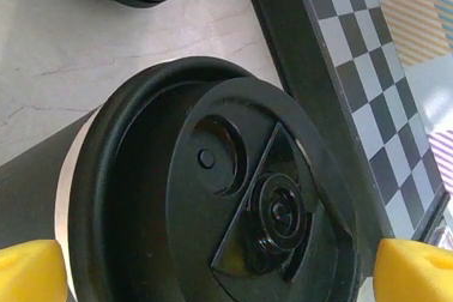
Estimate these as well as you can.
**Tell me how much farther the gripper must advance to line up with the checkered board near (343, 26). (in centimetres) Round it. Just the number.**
32

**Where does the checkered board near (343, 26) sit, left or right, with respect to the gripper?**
right

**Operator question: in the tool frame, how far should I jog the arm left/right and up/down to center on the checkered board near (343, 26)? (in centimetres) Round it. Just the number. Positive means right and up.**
[11, -6]

